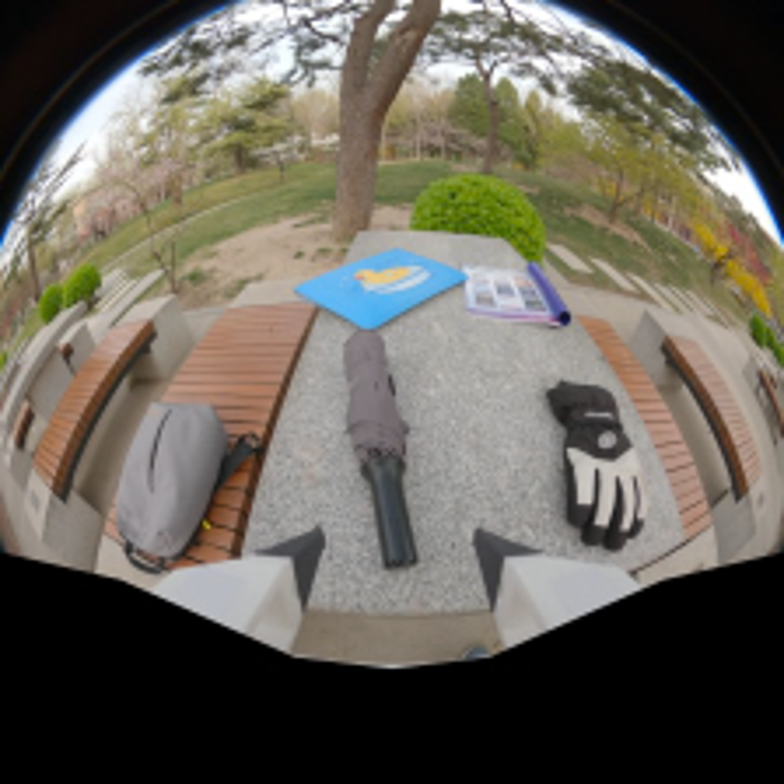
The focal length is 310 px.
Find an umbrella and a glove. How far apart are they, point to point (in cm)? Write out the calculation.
Umbrella: pixel (376, 432), depth ≈ 32.8 cm
Glove: pixel (607, 488), depth ≈ 27.3 cm
Gap in the image plane ≈ 27.1 cm
Depth gap = 32.8 − 27.3 = 5.5 cm
Distance = √(gap in the image plane² + depth gap²) = √(27.1² + 5.5²) = 27.7 cm
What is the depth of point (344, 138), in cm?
196.8
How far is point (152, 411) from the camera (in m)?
0.641
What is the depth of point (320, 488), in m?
0.329
